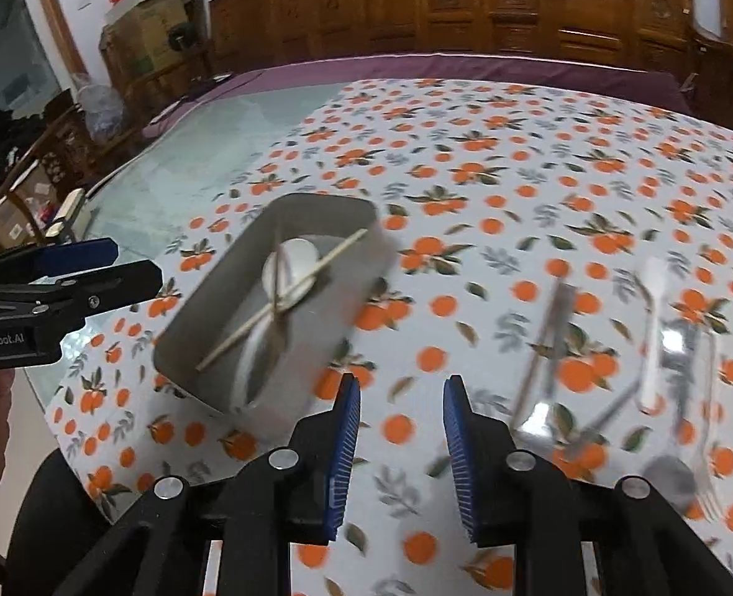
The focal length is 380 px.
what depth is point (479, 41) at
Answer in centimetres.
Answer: Roughly 102.8 centimeters from the viewpoint.
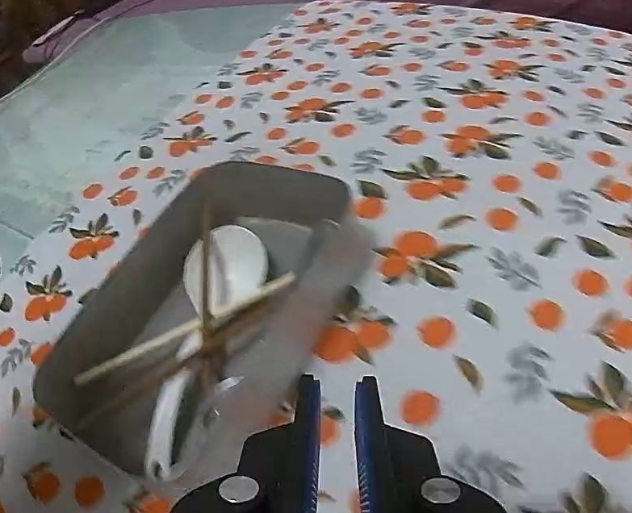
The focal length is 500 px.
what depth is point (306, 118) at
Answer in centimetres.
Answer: Roughly 46.5 centimeters from the viewpoint.
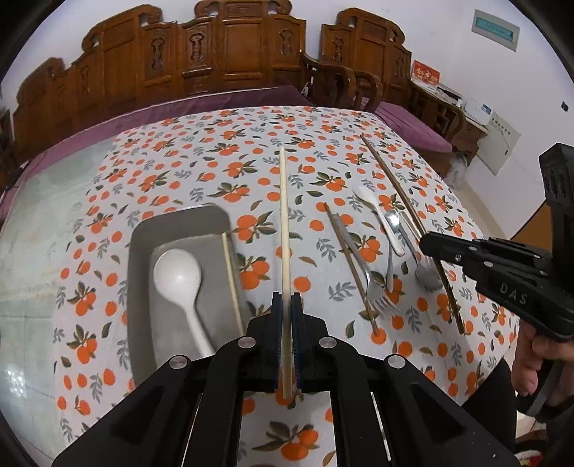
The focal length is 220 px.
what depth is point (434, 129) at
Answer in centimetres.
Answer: Roughly 102.9 centimeters from the viewpoint.
